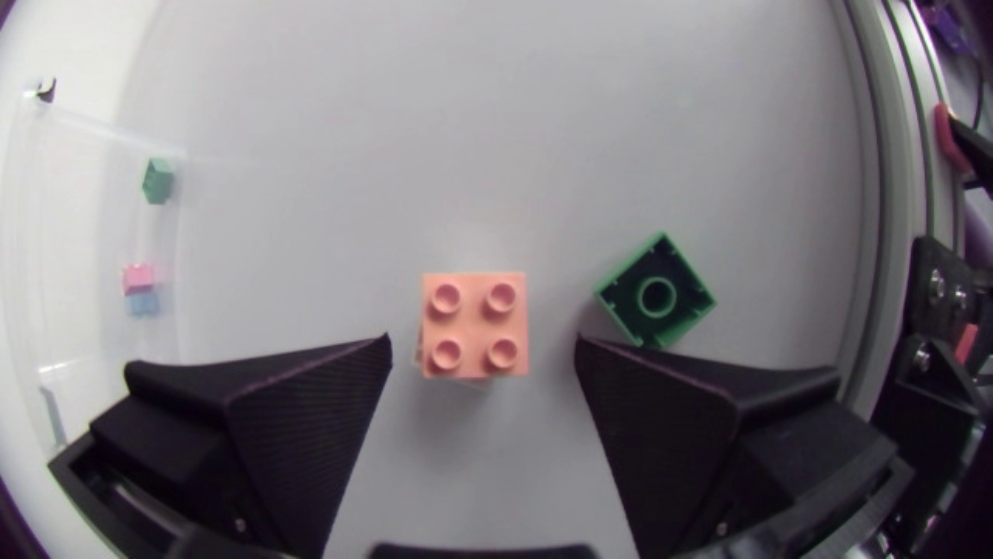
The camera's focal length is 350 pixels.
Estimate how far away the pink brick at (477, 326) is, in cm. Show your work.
Physical size ≈ 3.1 cm
Edge pixels: (421, 326), (528, 326)
Apparent size = 528 - 421 = 107 px
Depth = focal length * physical size / apparent size = 350 * 3.1 / 107 = 10.1 cm
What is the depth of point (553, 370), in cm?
13.5
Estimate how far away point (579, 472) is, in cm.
13.1
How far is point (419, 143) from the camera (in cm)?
15.0
